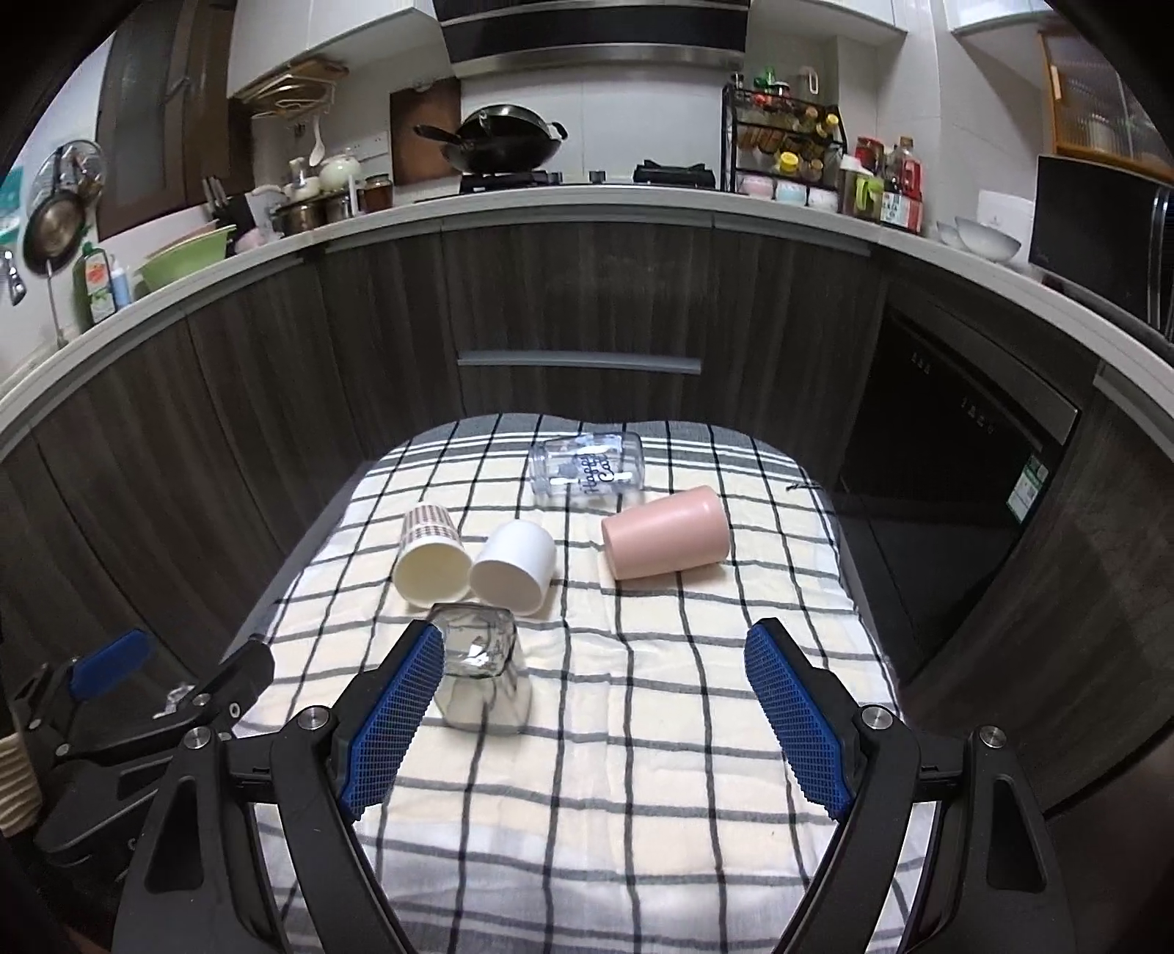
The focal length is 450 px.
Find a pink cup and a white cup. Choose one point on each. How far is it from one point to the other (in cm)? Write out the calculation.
Pink cup: pixel (682, 531), depth ≈ 38.9 cm
White cup: pixel (511, 574), depth ≈ 35.6 cm
Offset in the image plane ≈ 14.7 cm
Depth offset = 38.9 - 35.6 = 3.3 cm
Total distance = √(offset in the image plane² + depth offset²) = √(14.7² + 3.3²) = 15.1 cm
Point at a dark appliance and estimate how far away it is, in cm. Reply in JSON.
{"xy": [960, 435], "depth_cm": 53.6}
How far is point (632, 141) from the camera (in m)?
1.067
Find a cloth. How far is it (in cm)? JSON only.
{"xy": [646, 816], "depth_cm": 24.8}
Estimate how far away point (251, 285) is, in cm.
68.8
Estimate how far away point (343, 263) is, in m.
0.886
